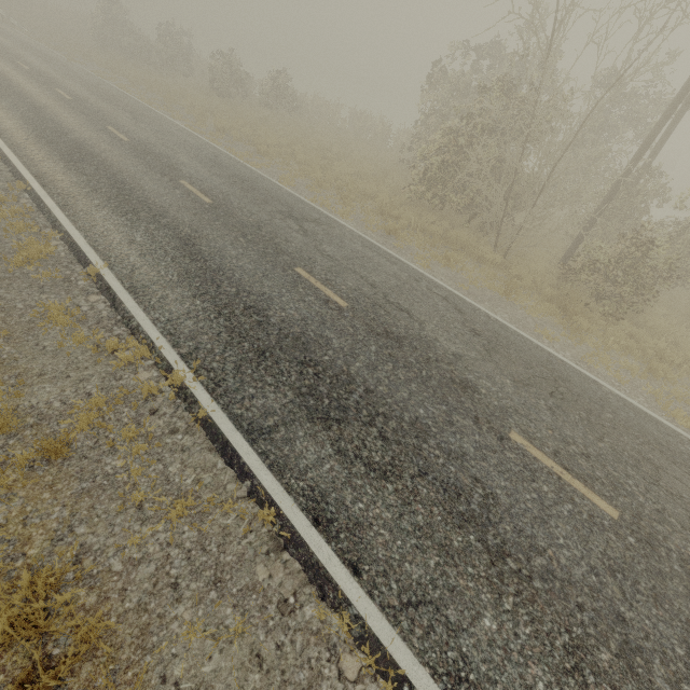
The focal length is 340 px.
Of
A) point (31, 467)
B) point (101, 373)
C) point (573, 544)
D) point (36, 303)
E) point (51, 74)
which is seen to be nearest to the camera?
point (31, 467)

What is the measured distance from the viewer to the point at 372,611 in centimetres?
364

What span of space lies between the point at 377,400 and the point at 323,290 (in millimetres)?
3259

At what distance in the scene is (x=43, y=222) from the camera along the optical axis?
26.2 ft

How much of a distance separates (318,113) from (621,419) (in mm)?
30465

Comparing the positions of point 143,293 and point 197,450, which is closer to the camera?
point 197,450

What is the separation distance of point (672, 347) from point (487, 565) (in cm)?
1059

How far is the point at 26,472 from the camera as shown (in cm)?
405

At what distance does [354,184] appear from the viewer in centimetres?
1398

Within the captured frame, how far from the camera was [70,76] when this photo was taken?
18.8m

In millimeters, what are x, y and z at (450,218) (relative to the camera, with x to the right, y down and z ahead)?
(4577, -5516, 15023)

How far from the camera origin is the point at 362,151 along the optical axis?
20391mm

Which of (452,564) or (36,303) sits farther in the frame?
(36,303)

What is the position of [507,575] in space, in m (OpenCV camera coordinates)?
(1.95, 2.77, 4.14)

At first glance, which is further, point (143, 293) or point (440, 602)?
point (143, 293)

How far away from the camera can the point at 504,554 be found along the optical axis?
4.31 meters

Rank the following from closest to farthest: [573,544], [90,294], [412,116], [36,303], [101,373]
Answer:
[573,544] → [101,373] → [36,303] → [90,294] → [412,116]

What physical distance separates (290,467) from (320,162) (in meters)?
16.3

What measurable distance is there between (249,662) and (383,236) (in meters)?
11.3

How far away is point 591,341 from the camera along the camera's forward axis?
31.3ft

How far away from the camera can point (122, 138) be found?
1284 centimetres
